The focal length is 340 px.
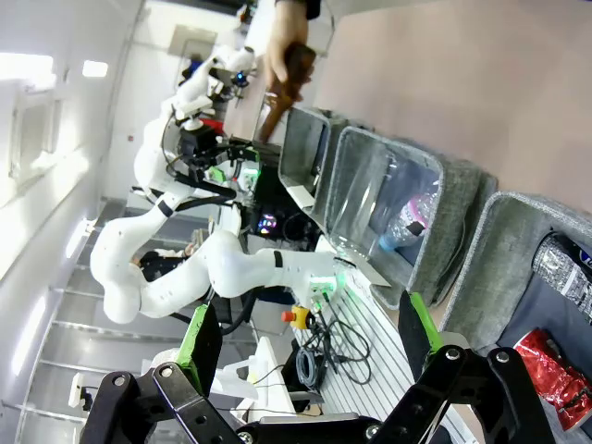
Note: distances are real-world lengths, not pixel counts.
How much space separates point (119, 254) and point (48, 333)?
2958 millimetres

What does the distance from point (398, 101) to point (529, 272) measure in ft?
1.46

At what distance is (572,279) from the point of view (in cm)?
25.0

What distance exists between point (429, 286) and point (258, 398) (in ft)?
2.79

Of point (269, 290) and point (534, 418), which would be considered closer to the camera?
point (534, 418)

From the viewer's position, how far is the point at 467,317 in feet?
1.25

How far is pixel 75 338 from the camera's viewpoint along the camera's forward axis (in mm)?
2825

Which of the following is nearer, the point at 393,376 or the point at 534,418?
the point at 534,418

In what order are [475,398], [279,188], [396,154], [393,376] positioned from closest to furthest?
1. [475,398]
2. [396,154]
3. [393,376]
4. [279,188]

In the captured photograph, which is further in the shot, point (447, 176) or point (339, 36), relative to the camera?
point (339, 36)

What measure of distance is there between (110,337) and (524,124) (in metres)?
3.77

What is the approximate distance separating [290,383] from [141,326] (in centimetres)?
270.6

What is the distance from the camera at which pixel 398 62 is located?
0.64 metres

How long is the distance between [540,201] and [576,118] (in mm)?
152

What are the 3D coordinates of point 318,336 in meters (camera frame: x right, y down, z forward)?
(0.072, 0.352, 1.065)

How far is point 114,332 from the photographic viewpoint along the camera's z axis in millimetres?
3136

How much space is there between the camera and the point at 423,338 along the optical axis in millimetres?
118

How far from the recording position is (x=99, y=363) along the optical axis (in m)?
2.72

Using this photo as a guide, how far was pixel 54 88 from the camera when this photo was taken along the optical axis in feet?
8.53

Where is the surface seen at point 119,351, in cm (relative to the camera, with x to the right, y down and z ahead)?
(-182.3, 125.9, 297.6)

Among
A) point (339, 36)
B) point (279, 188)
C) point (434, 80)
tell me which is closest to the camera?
point (434, 80)

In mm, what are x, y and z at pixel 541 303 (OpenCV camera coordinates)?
(290, 89, 316)

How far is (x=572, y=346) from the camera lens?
0.27 metres
